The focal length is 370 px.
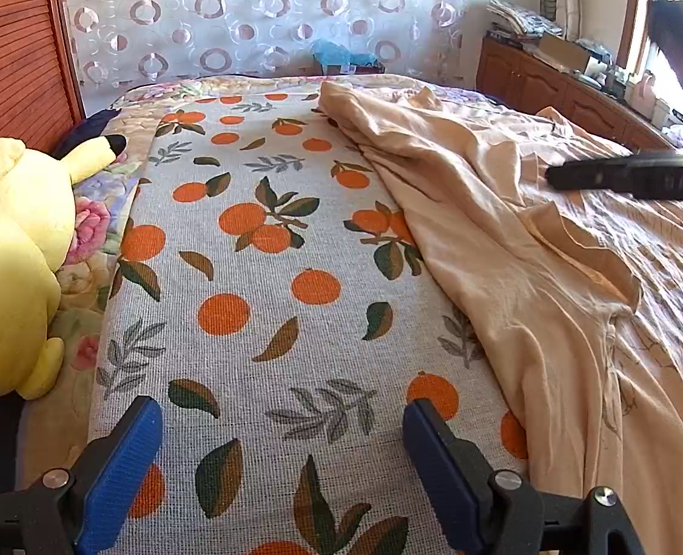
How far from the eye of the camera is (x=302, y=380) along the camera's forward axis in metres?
0.12

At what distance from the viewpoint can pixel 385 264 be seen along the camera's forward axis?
169 millimetres

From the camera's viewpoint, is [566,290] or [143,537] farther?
[566,290]

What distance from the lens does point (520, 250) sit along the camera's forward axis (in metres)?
0.17

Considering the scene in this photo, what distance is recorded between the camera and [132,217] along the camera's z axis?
173 mm

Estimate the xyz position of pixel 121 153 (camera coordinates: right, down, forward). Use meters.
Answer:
(-0.405, -0.246, 0.595)

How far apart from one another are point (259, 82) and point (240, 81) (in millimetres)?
65

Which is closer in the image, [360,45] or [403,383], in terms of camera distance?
[403,383]

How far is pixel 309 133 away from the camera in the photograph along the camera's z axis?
0.26 m

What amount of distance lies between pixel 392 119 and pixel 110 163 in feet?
1.65

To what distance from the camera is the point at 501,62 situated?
69.63 inches

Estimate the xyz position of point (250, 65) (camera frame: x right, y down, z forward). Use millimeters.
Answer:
(-429, -1122, 1700)

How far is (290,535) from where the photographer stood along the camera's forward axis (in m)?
0.09

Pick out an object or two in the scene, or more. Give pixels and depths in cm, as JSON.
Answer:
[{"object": "pale peach garment", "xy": [565, 279], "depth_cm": 16.8}, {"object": "wooden cabinet", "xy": [558, 85], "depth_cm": 143.7}, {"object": "orange-print mat", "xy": [255, 327], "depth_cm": 13.7}]

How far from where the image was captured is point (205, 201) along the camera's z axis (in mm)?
188

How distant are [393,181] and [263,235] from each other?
0.09 meters

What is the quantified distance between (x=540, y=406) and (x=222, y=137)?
0.25 m

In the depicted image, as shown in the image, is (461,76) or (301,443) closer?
(301,443)
